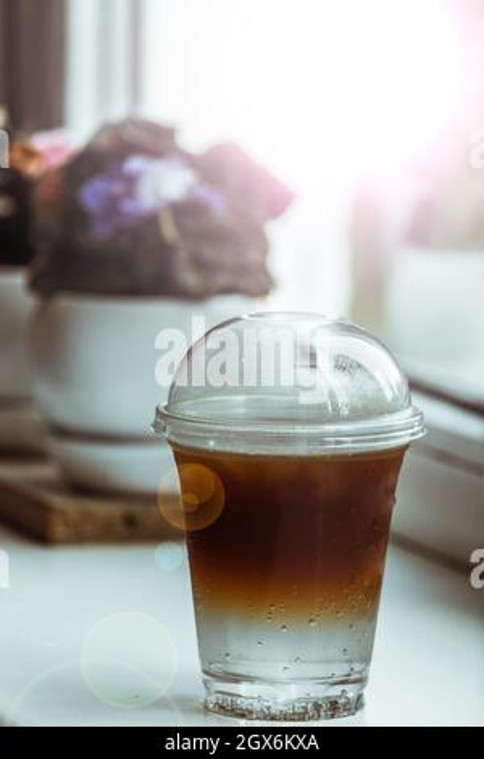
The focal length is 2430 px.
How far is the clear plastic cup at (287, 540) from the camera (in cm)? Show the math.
Endpoints: (313, 315), (226, 714)
True size ≈ 14.6 cm
Apparent size = sqrt((313 - 226)^2 + (714 - 315)^2) = 408 px
Distance from the camera = focal length * true size / apparent size = 2430 * 14.6 / 408 = 87.0 cm
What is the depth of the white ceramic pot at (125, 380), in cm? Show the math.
Endpoints: (35, 308), (253, 306)
True size ≈ 11.0 cm
Apparent size = sqrt((253 - 35)^2 + (308 - 306)^2) = 218 px
Distance from the camera = focal length * true size / apparent size = 2430 * 11.0 / 218 = 122.6 cm
